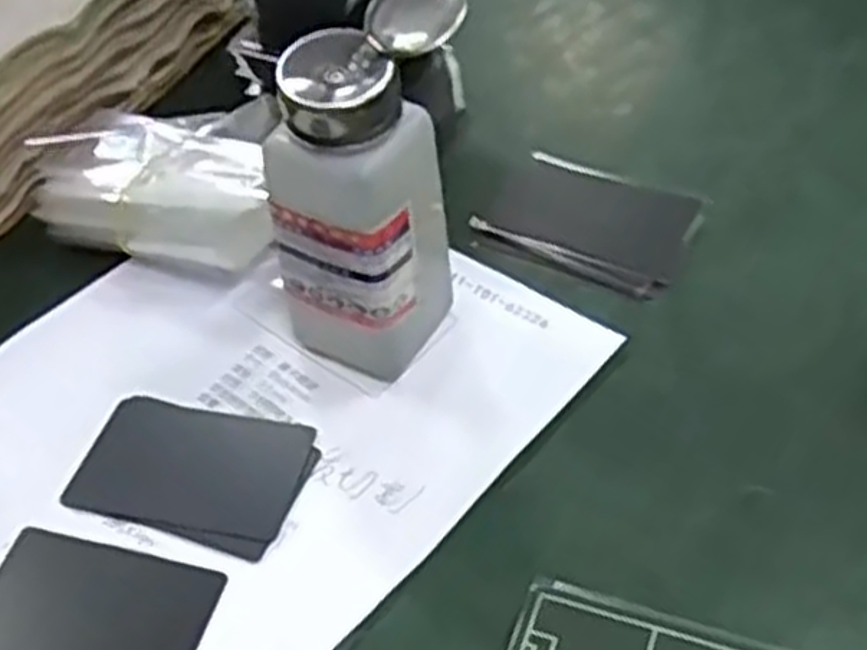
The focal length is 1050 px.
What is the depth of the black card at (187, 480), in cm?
42.8
